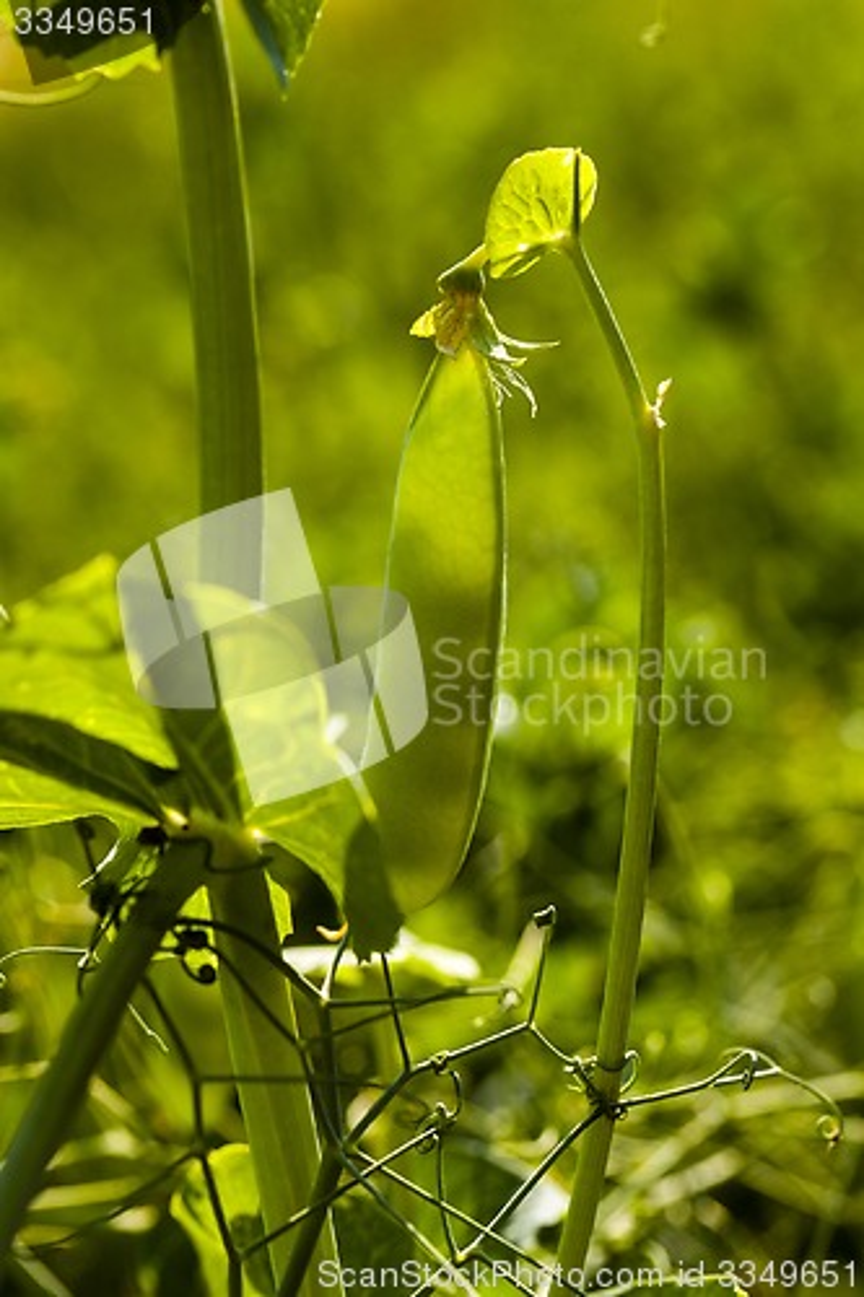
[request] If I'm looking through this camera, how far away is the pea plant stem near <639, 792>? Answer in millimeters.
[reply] 341 millimeters
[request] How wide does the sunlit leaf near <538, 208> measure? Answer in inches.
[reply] 0.5 inches
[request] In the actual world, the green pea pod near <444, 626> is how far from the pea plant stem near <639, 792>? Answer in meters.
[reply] 0.031 meters
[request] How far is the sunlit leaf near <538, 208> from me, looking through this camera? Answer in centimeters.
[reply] 34.6 centimeters
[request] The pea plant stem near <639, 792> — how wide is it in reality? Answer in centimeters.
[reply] 0.3 centimeters
